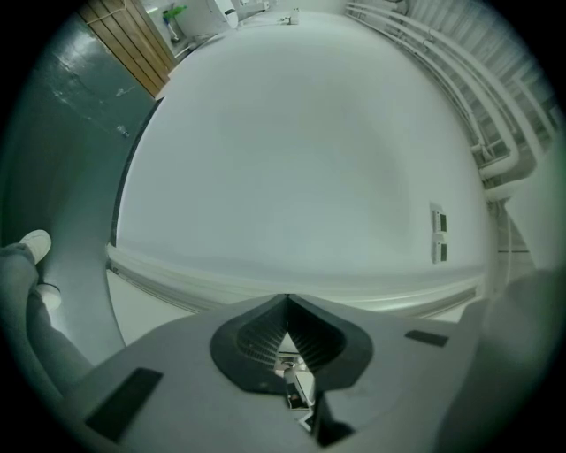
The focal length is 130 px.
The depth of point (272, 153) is 35.1 cm.
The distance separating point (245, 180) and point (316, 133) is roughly 25.9 cm.
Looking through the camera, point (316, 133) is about 34.9 cm away.
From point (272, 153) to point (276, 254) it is 28.2 cm.
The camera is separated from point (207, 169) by 35.7 cm.
